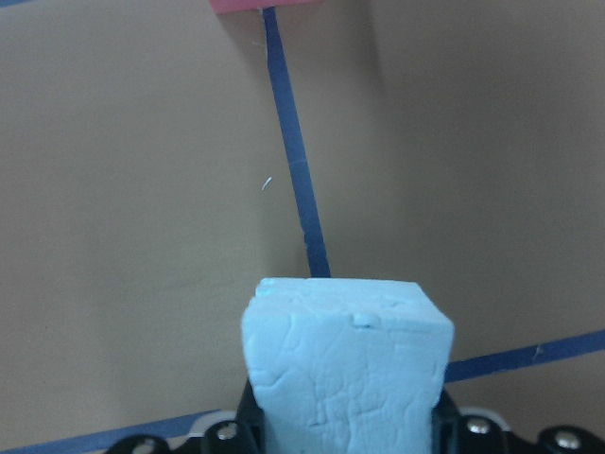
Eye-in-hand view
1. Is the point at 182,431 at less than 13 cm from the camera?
no
